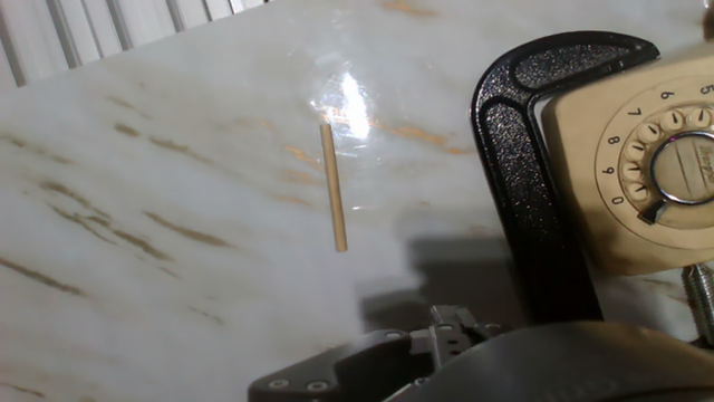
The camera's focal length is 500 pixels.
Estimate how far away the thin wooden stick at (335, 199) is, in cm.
39.5
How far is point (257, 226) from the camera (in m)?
0.401
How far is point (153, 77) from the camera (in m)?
0.395
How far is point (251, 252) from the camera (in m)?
0.403
